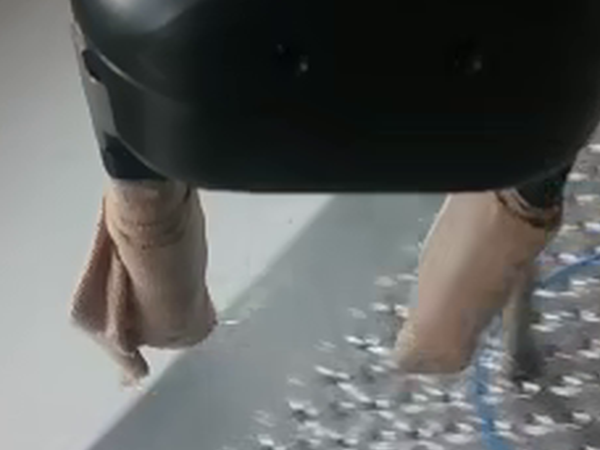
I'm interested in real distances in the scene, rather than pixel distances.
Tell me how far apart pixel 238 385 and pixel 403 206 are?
0.114m

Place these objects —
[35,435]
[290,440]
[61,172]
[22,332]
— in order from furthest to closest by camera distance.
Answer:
[61,172]
[22,332]
[35,435]
[290,440]

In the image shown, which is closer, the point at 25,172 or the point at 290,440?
the point at 290,440

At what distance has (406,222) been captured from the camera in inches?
14.37

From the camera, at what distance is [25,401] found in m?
0.340

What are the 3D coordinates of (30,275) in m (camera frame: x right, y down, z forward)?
(-0.131, 0.024, 0.385)

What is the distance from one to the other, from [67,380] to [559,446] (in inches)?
8.00

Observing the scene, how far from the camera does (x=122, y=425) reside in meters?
0.324

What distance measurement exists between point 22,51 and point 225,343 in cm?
26.2

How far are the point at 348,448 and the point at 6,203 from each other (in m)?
0.229

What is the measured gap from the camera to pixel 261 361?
1.091ft

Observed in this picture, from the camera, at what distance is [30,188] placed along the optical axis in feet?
1.384

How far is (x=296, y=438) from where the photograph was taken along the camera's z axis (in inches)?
12.15

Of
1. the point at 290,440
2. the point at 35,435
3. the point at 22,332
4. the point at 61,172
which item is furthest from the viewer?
the point at 61,172

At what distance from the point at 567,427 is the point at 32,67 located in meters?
0.365

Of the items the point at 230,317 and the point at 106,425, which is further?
the point at 230,317

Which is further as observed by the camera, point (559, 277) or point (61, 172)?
point (61, 172)

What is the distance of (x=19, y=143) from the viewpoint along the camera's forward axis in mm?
445

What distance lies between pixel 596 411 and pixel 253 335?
0.138 m

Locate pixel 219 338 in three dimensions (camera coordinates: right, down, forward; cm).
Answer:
(-3.5, 4.9, 34.3)

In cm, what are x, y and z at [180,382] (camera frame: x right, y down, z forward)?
(-5.0, 6.7, 33.2)

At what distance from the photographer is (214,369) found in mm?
334

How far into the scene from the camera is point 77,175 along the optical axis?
42.1 centimetres
